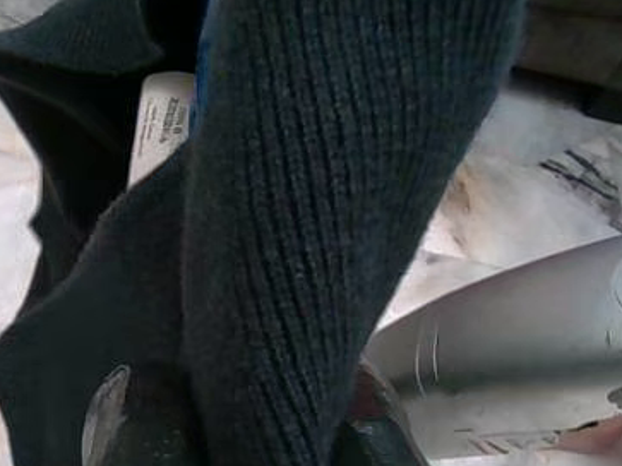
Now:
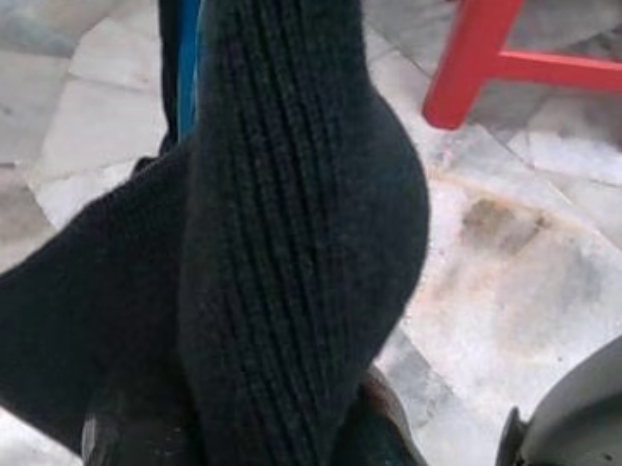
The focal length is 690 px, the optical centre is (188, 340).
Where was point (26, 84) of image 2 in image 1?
out of view
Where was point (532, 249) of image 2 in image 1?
hidden
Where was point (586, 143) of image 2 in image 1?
hidden
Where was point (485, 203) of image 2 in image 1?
hidden
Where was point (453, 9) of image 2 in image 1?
hidden
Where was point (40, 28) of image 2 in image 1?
out of view
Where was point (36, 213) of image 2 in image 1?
out of view
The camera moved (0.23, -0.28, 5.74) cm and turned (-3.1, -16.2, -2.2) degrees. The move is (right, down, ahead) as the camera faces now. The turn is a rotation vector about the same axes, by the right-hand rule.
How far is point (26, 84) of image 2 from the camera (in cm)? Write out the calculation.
In image 1: out of view, so can't triangulate
Estimated depth ≈ 120.0 cm
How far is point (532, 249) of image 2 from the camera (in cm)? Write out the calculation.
In image 1: hidden, so can't triangulate
Estimated depth ≈ 97.1 cm
